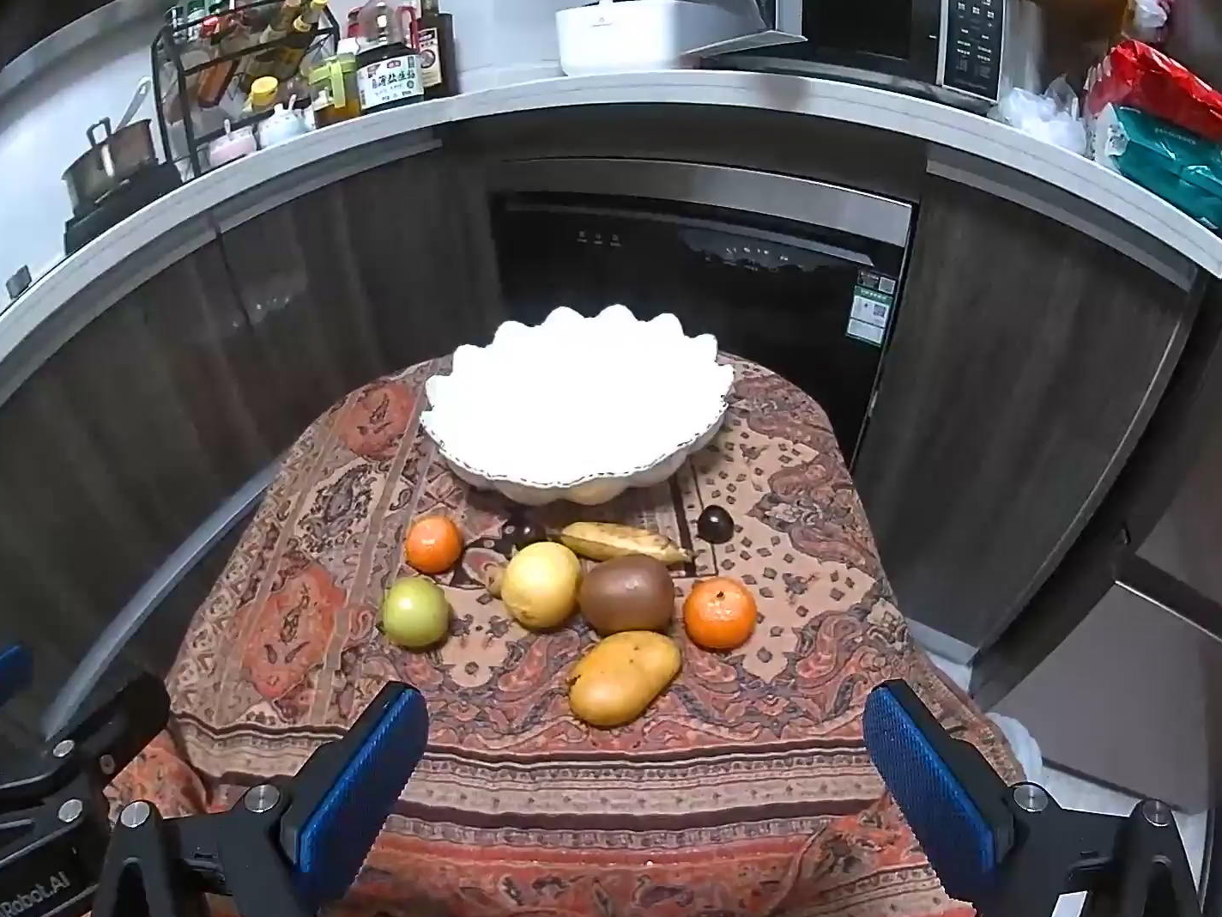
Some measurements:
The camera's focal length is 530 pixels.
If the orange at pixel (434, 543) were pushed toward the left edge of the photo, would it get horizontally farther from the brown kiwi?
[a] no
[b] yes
b
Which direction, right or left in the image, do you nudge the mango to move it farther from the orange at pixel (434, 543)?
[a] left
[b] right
b
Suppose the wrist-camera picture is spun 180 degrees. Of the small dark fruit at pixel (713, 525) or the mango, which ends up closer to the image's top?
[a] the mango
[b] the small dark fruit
a
